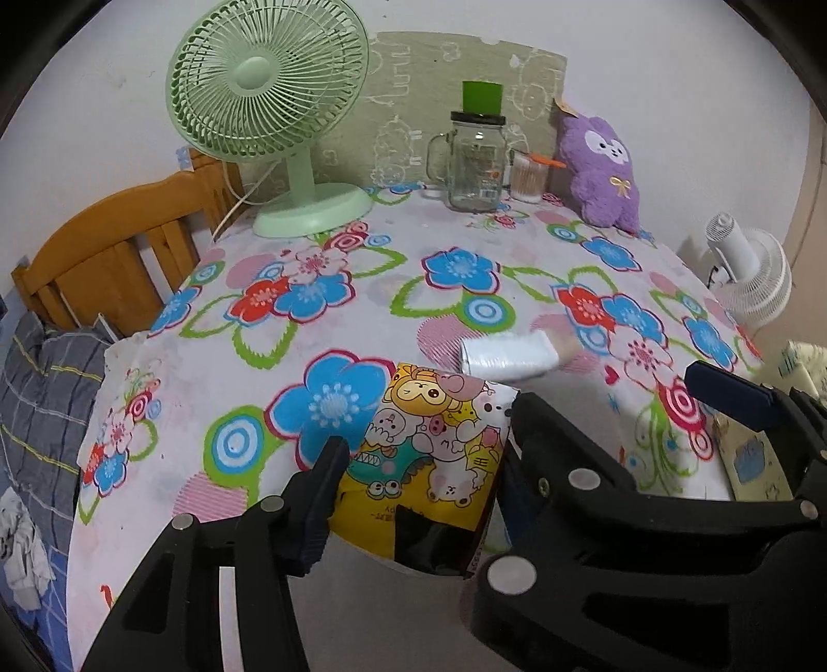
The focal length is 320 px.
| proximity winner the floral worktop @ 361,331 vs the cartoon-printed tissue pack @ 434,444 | The cartoon-printed tissue pack |
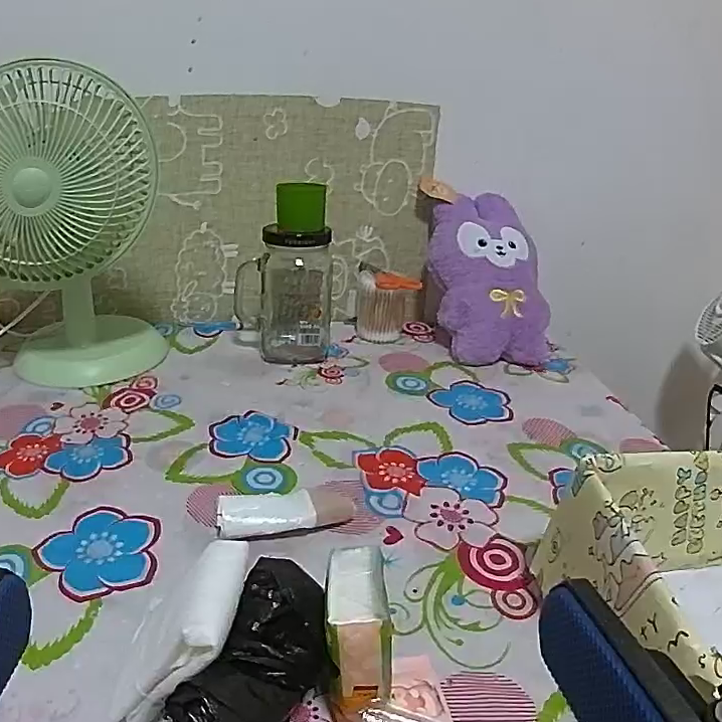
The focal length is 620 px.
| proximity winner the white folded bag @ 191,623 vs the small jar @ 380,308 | The white folded bag |
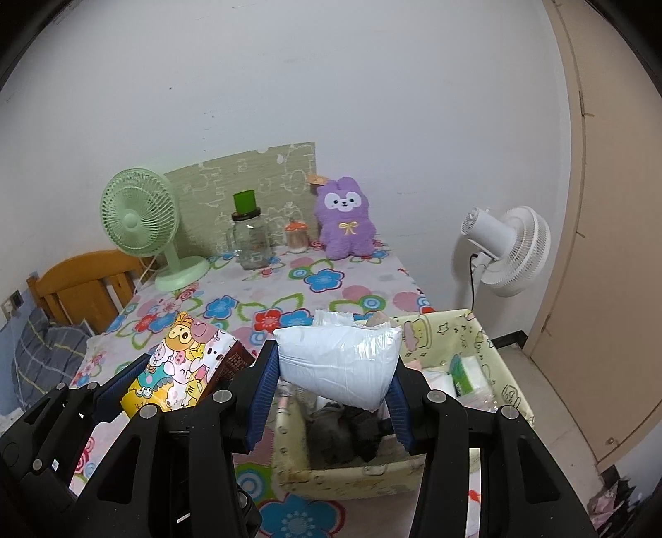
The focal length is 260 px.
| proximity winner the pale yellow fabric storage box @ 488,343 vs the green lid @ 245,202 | The pale yellow fabric storage box |
